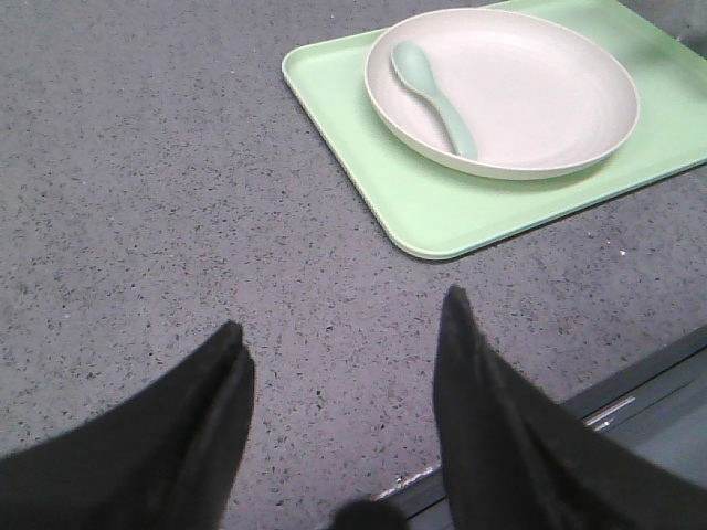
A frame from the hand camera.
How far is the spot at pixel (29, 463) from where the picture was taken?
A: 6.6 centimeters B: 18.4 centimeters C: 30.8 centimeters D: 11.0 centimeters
A

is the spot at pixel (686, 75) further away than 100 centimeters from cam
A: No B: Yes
A

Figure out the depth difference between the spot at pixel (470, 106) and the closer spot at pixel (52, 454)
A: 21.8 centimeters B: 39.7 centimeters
B

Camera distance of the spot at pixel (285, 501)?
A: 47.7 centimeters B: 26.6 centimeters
B

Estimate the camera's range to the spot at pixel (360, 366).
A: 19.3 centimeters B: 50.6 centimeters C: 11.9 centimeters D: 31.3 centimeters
D

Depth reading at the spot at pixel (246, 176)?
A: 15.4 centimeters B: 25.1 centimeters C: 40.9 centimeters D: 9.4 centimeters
C

